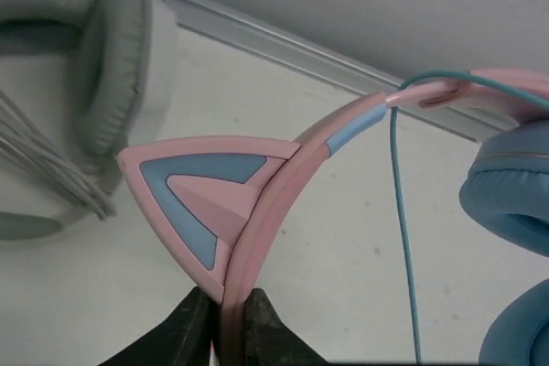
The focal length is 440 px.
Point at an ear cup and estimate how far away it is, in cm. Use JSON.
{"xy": [529, 187], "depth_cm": 15.5}
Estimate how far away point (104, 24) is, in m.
0.262
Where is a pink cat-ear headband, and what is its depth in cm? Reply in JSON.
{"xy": [215, 196], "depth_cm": 13.5}
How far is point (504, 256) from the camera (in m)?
0.468
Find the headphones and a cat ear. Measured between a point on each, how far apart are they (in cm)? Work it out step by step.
Headphones: at (120, 31), depth ≈ 25.1 cm
Cat ear: at (195, 185), depth ≈ 13.5 cm
Difference in the image plane ≈ 12.0 cm
Depth difference = 25.1 - 13.5 = 11.6 cm
Distance = √(difference in the image plane² + depth difference²) = √(12.0² + 11.6²) = 16.7 cm
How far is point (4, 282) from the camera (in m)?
0.291
